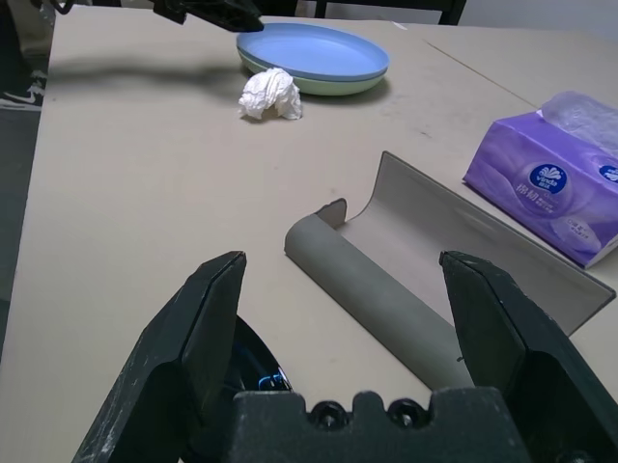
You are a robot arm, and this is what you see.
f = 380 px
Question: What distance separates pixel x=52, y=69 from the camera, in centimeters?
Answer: 37.8 cm

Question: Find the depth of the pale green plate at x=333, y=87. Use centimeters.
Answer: 41.2 cm

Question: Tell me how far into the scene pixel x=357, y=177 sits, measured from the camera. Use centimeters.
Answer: 32.3 cm

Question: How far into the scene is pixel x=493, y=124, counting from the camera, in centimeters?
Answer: 30.3 cm

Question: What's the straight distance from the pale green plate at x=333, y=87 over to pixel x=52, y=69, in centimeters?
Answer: 28.7 cm

